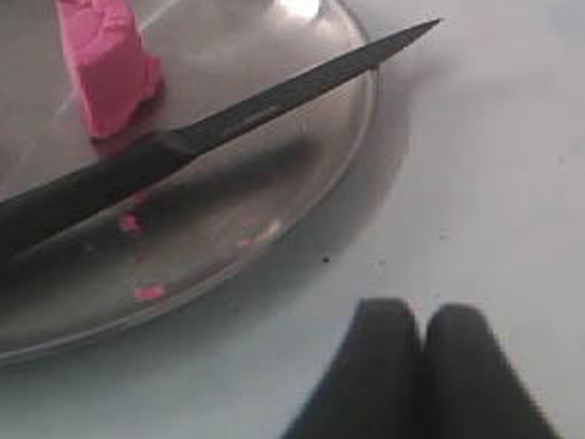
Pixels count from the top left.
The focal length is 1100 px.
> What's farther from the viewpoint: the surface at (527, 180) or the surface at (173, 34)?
the surface at (173, 34)
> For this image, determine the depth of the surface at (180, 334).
about 35.2 centimetres
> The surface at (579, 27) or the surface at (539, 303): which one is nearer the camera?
the surface at (539, 303)
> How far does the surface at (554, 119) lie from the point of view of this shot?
about 40.6 centimetres
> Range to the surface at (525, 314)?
about 33.3 centimetres
